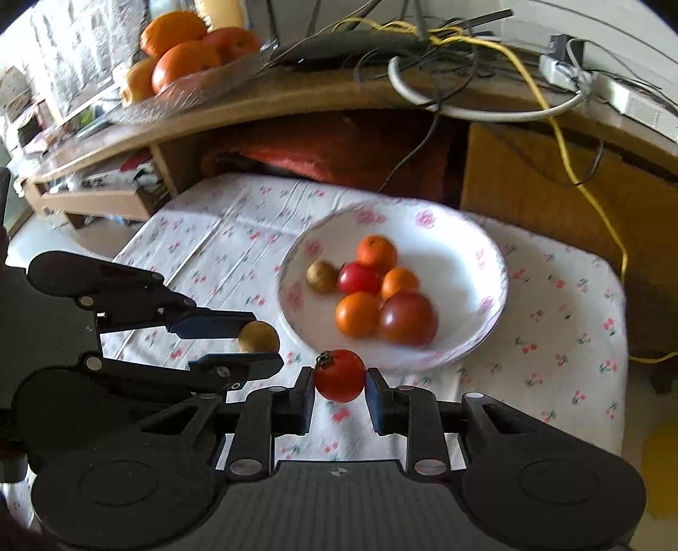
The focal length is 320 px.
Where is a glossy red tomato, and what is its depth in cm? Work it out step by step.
Pixel: (340, 375)
Endpoints: (337, 403), (341, 349)
Span in pixels = sqrt((341 - 337)**2 + (403 - 349)**2) = 54 px
True span ~ 2.6 cm
Depth = focal length * true span / span in pixels = 320 * 2.6 / 54 = 15.4 cm
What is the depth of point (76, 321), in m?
0.102
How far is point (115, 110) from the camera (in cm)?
24.5
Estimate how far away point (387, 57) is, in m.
0.280
